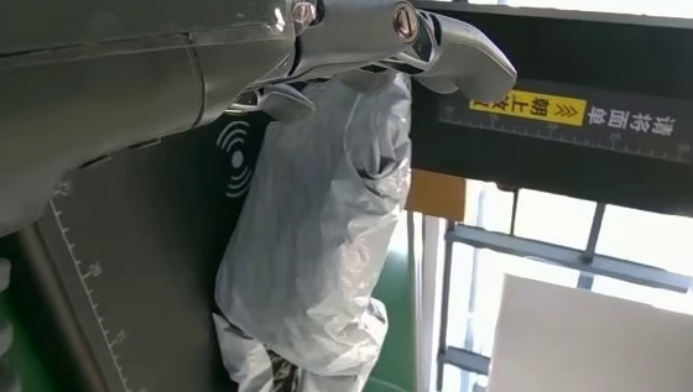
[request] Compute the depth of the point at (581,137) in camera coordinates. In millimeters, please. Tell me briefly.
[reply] Looks like 423mm.
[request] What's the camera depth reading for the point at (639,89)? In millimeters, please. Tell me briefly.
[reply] Approximately 390mm.
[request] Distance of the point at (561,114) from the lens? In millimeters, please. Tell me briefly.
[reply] I'd estimate 422mm.
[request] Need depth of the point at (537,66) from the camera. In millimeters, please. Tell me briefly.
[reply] 414mm, roughly.
